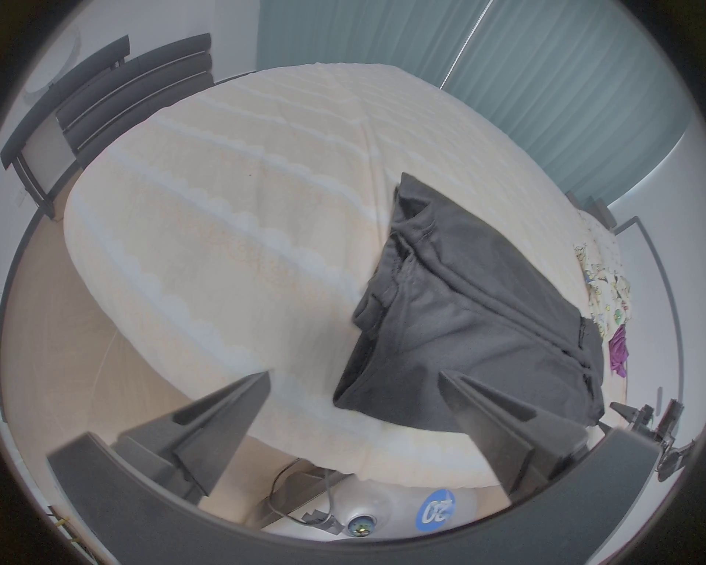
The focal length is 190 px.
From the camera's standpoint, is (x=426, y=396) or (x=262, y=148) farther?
(x=262, y=148)

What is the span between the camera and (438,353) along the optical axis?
12.3 cm

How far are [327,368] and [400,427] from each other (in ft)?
0.209

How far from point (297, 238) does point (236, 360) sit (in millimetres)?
91

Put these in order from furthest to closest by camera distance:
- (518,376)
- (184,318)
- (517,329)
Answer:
(517,329) → (518,376) → (184,318)

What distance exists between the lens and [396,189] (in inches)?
7.31

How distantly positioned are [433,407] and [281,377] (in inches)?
4.01

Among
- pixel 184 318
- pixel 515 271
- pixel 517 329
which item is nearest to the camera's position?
pixel 184 318

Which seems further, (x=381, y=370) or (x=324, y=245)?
(x=324, y=245)

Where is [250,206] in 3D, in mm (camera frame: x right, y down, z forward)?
(-80, -61, 134)

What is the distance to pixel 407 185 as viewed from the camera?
0.567 ft

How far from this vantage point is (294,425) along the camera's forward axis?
3.58 inches

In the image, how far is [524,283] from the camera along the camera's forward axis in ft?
0.637

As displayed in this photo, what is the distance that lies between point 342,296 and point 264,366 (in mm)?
65

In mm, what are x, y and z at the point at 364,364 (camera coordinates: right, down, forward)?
(8, 50, 112)

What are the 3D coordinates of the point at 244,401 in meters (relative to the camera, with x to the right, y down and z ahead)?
(-0.046, 0.051, 0.067)

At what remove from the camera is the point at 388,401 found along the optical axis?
0.352ft

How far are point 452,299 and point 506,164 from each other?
534 millimetres

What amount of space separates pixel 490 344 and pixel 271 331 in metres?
0.171

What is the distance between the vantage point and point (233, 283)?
0.361 feet

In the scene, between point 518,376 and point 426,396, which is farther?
point 518,376

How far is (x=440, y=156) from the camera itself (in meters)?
0.251

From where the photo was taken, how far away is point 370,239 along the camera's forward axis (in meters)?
0.151
